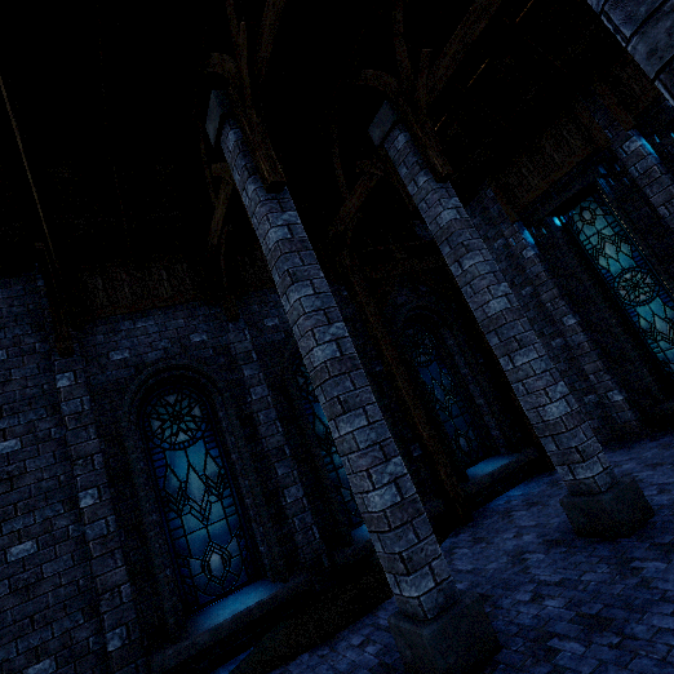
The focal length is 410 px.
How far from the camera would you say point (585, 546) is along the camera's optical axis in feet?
18.3

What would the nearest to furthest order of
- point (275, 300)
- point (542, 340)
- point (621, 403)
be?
1. point (275, 300)
2. point (621, 403)
3. point (542, 340)

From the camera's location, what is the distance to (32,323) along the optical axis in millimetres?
6850

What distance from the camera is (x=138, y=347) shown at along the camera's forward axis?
293 inches

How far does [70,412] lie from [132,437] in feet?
3.52

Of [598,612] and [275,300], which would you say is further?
[275,300]

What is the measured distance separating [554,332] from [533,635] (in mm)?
8071

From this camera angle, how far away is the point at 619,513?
5.42 meters

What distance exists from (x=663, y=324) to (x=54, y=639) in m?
12.1

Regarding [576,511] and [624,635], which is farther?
[576,511]

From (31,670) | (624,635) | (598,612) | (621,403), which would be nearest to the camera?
(624,635)

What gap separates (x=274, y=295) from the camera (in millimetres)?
9056

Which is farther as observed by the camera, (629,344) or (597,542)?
(629,344)

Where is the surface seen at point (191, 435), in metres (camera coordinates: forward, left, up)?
(7.63, 2.73, -1.82)

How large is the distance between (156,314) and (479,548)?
697 cm

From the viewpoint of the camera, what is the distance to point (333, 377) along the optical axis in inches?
182

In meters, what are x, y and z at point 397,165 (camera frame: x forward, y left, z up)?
(7.23, -1.04, 3.04)

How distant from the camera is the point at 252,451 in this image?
7.60 meters

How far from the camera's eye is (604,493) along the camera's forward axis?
554 cm

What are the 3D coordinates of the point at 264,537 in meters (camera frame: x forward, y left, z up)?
(7.08, 1.26, -3.37)

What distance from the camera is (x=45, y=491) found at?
6.10 meters

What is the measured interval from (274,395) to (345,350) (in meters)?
3.76

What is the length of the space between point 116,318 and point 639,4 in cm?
793
